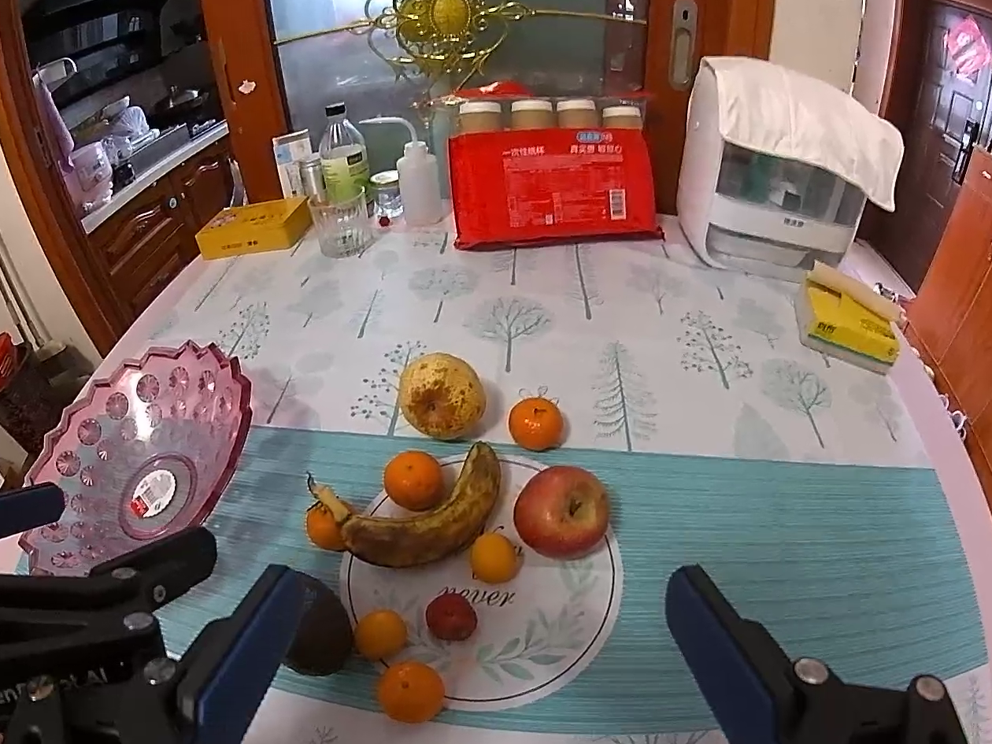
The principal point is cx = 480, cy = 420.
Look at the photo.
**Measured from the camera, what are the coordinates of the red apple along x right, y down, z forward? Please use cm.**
(5.0, 5.1, 30.5)

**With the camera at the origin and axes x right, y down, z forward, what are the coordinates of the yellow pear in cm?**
(-3.3, -2.8, 37.0)

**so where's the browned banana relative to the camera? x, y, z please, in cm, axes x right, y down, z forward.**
(-3.3, 5.6, 32.9)

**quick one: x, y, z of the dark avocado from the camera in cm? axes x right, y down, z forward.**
(-9.8, 12.3, 26.1)

